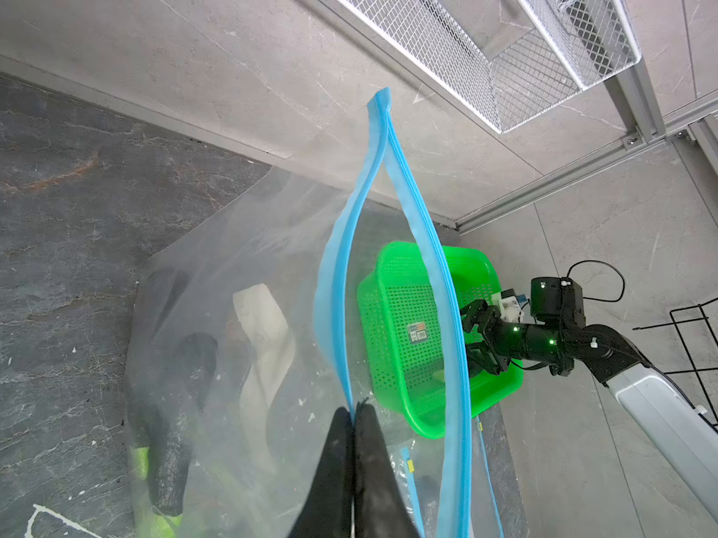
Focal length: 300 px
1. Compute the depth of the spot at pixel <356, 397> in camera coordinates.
46.0 cm
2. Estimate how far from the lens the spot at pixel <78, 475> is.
25.8 cm
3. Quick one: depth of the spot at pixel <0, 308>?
25.3 cm
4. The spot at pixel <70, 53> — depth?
32.0 cm
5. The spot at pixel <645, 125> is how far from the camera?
52.9 cm
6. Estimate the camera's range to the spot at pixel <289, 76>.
38.3 cm
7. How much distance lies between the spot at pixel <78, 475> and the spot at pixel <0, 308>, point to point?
14.8 cm
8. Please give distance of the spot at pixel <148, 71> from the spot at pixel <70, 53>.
7.4 cm
